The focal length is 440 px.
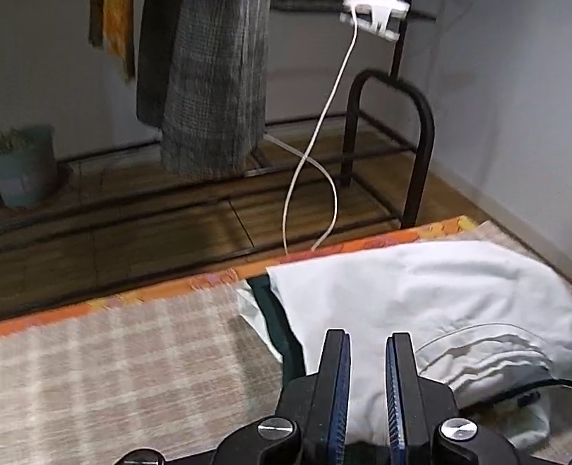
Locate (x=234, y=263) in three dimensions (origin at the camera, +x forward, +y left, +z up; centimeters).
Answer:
(99.1, 11.9, -7.1)

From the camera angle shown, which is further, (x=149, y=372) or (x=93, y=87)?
(x=93, y=87)

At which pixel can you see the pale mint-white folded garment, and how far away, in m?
[436, 303], 0.356 m

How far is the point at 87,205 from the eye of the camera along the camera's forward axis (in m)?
0.738

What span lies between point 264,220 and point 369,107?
70.6 cm

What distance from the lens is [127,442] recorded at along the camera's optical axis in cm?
30.1

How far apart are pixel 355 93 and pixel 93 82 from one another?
2.574 feet

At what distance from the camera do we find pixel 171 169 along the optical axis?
64.9cm

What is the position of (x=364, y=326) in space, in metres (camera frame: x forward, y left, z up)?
(0.331, -0.060, -0.074)

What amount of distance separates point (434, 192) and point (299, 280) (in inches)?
40.91

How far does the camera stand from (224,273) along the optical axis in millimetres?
477

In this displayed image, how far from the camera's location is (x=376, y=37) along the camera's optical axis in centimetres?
141.2

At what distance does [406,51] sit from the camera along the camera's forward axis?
1.390 m

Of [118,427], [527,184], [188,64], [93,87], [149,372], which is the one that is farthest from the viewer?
[93,87]

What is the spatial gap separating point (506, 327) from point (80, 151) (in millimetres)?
1324

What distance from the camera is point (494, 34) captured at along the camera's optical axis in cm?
102.8

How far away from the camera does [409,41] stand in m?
1.361

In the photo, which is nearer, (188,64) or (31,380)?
(31,380)
